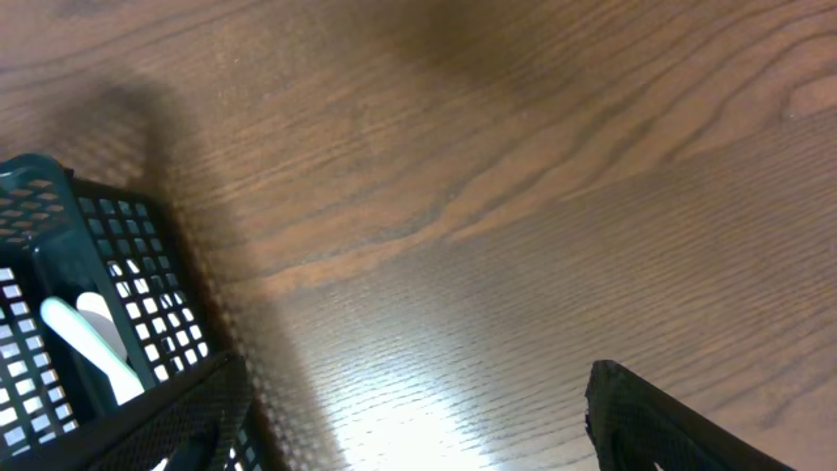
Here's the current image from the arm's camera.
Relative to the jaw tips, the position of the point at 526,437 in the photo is lower.
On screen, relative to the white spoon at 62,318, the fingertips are lower.
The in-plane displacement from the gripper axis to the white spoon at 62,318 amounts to 23.4 centimeters left and 9.5 centimeters down.
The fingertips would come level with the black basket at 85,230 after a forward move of 11.5 centimeters.
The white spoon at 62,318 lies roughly 29.7 centimeters from the fingertips.
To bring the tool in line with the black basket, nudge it left.
